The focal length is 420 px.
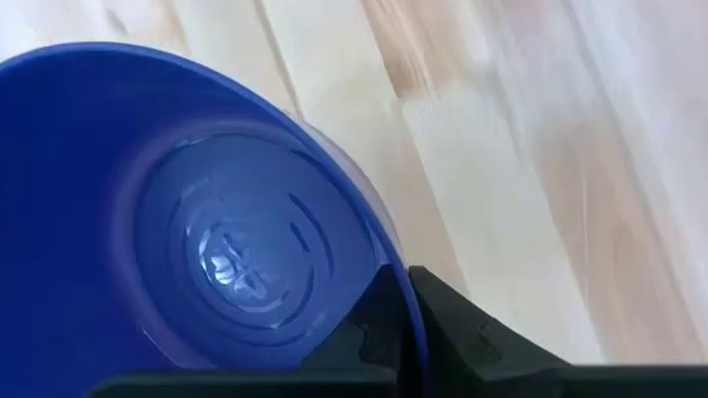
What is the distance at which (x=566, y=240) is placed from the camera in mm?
168

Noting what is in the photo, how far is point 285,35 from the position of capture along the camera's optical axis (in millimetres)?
195

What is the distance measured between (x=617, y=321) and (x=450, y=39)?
0.442 feet

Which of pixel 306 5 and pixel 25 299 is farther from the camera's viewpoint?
pixel 306 5

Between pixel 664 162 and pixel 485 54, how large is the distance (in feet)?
0.268

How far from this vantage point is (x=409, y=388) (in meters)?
0.074

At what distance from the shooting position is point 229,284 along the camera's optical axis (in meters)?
0.129

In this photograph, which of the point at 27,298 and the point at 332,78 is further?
the point at 332,78

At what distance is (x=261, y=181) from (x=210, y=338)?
5.5cm

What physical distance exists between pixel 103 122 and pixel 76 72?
0.068ft

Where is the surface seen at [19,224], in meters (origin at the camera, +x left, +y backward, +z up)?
(0.090, -0.113, -0.007)

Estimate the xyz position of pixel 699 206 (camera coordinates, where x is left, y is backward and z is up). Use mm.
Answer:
(-132, -155, -3)

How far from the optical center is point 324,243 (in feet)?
0.404

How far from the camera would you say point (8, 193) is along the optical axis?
0.358 feet

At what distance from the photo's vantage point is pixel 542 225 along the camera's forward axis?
17.0cm

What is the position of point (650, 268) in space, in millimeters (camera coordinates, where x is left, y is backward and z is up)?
(-117, -160, -28)

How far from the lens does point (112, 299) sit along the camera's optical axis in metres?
0.130

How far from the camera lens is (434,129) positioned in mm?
180

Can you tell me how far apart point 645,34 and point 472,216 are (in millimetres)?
96

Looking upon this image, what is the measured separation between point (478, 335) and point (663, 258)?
0.136m

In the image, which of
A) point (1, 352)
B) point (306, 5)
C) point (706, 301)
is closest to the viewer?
point (1, 352)

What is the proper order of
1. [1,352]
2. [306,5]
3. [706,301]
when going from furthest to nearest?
[306,5] > [706,301] > [1,352]

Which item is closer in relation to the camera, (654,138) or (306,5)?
(654,138)
